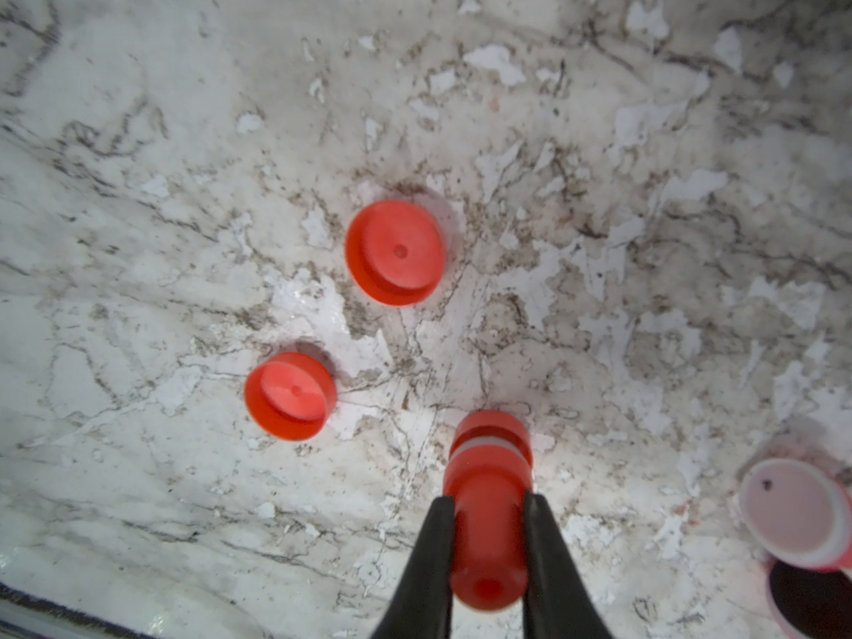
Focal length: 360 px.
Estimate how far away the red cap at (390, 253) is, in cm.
9.7
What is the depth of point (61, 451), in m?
0.135
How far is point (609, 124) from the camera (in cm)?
8.9
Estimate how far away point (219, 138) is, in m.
0.096
